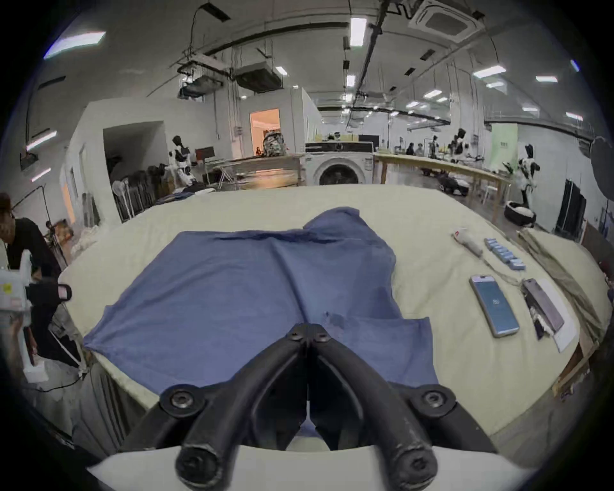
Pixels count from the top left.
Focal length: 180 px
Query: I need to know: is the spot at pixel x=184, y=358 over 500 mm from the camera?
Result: No
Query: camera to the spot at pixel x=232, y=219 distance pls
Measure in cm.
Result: 65.3 cm
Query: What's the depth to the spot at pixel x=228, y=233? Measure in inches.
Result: 20.5 in
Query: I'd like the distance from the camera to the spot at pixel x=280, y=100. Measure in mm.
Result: 5000 mm
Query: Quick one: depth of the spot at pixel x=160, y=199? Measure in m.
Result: 1.055 m
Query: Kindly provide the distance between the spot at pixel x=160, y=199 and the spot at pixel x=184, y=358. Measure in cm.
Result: 135.8 cm
